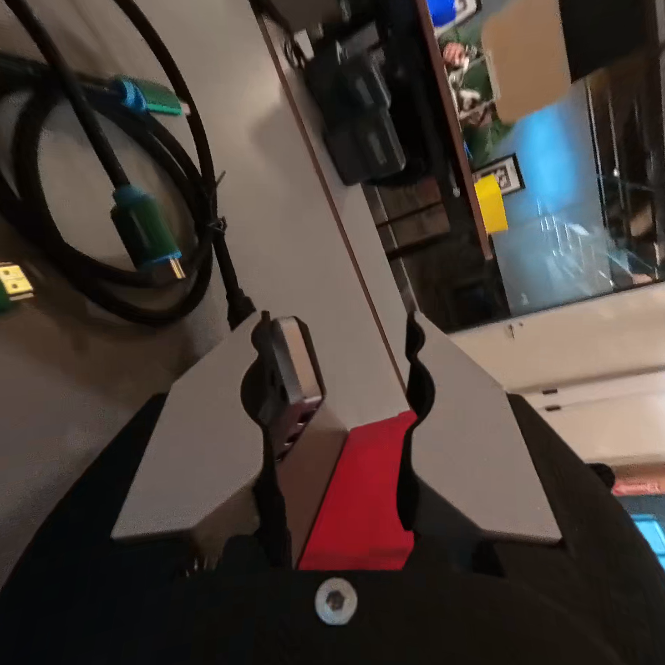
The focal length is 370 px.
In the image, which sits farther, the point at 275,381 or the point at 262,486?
the point at 275,381

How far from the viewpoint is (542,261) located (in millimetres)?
3615

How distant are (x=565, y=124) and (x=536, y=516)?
13.181 feet

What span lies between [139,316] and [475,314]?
4.25m

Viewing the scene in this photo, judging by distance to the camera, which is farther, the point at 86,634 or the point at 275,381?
the point at 275,381

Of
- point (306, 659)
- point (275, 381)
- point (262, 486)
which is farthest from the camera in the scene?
point (275, 381)

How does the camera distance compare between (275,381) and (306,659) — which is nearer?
(306,659)

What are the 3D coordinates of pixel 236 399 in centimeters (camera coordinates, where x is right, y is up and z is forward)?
(-2.4, -1.7, 9.1)

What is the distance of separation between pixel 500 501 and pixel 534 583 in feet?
0.04

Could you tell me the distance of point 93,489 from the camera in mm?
69

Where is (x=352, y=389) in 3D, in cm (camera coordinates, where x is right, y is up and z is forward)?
(2.1, -6.1, 37.9)

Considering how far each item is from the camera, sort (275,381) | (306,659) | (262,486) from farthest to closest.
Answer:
(275,381)
(262,486)
(306,659)

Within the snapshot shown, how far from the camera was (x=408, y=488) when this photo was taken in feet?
0.24

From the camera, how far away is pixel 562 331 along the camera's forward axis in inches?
150.89

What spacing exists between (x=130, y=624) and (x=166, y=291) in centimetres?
17.5

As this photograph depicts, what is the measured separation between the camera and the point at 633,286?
11.363 feet

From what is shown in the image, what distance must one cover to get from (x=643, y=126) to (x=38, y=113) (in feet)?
13.69

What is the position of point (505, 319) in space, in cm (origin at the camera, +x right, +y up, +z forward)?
(188.3, 12.8, 394.4)

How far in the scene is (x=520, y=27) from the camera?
1.28 meters

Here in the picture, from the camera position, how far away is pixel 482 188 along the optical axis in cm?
187.2

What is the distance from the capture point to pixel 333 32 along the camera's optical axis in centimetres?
170.5

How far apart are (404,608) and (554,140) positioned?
4.03 m

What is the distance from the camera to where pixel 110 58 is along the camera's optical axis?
0.21 m
